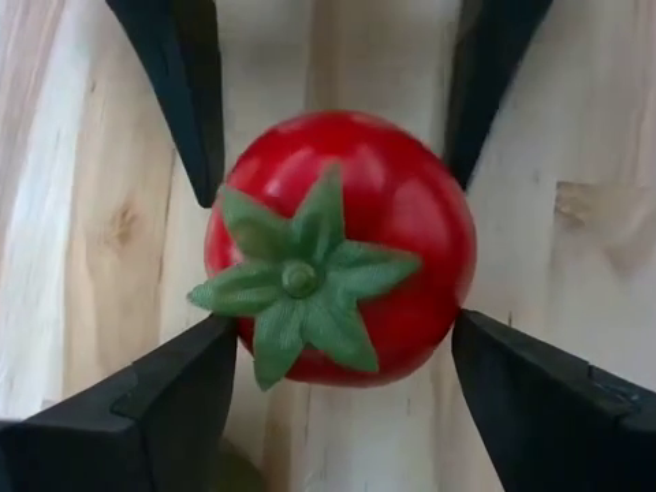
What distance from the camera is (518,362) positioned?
7.8cm

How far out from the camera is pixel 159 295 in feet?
0.53

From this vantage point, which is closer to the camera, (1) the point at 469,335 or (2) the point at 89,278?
(1) the point at 469,335

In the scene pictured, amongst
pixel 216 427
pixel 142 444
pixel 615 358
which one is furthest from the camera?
pixel 615 358

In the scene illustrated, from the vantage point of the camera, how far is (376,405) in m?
0.15

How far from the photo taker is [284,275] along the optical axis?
0.09m

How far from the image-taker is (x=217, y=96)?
0.14 m

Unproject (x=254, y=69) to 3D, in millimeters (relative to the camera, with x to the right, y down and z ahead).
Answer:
(-27, -66, 163)

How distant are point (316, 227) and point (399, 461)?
0.335 ft

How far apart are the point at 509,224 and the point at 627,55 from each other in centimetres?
7.0

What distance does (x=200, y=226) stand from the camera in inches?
6.35

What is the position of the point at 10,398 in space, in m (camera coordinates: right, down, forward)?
(-0.122, 0.059, 0.162)

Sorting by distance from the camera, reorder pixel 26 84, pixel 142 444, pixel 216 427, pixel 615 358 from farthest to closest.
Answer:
pixel 26 84, pixel 615 358, pixel 216 427, pixel 142 444

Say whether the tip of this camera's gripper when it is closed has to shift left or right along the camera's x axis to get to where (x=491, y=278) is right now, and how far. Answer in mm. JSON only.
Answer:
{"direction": "right", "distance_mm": 51}

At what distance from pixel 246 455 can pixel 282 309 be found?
0.09m

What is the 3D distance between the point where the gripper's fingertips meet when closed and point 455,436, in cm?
7.2

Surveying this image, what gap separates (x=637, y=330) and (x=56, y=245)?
0.21 m

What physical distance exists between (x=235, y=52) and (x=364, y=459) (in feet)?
0.51

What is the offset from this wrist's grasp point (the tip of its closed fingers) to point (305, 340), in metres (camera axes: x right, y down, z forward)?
(-0.009, -0.001, -0.019)

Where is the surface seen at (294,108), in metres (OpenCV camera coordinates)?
(-0.012, -0.050, 0.161)

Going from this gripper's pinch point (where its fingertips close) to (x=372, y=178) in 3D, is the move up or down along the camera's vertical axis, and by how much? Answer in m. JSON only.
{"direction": "up", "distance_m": 0.035}

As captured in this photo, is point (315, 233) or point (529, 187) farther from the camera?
point (529, 187)

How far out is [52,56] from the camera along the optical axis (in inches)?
6.65

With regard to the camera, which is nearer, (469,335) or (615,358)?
(469,335)

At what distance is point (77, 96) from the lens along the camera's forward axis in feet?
0.55

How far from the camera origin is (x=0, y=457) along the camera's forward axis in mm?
35

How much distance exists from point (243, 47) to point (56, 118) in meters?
0.08
